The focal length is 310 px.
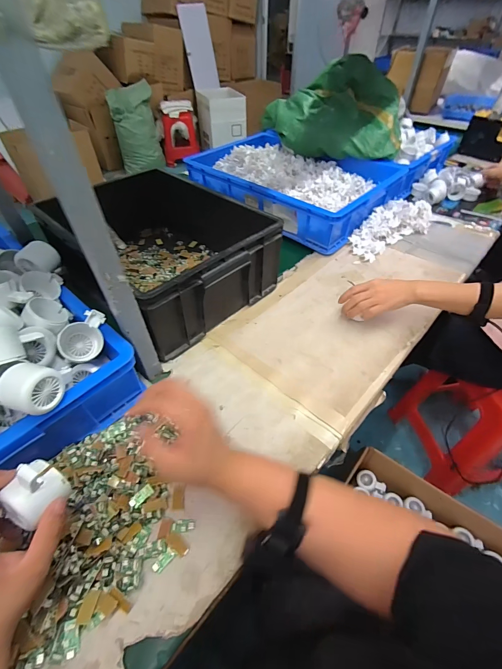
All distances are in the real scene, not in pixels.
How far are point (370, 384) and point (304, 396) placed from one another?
0.400 ft

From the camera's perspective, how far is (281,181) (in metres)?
0.971

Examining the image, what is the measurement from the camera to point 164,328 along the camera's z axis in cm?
55.9

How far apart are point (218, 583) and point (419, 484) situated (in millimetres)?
778

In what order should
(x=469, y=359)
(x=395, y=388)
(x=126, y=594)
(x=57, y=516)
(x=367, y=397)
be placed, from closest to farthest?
1. (x=57, y=516)
2. (x=126, y=594)
3. (x=367, y=397)
4. (x=469, y=359)
5. (x=395, y=388)

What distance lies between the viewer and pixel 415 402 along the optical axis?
3.749ft

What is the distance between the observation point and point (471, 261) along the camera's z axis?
839mm

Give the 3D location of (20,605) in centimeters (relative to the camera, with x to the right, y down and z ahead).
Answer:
(-21.6, 25.4, 29.5)

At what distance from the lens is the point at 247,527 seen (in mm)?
408

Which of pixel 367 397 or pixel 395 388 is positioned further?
pixel 395 388

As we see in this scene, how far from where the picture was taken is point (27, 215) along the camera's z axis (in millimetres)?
682

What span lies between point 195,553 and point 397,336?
52.8 cm

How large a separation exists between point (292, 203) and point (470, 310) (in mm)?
497

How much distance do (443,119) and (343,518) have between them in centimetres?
221.5

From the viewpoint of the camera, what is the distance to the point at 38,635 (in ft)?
1.103

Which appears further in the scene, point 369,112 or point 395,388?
point 395,388

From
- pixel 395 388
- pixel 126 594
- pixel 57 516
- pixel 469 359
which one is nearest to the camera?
pixel 57 516

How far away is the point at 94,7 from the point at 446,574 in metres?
0.612

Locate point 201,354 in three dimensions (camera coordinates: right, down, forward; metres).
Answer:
(-0.096, 0.038, 0.610)

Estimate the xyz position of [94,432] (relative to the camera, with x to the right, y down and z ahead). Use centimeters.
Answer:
(-24.9, 15.5, 49.9)

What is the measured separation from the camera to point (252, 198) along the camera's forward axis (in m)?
0.932

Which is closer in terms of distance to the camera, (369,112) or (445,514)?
(445,514)

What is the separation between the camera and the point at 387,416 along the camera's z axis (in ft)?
4.262
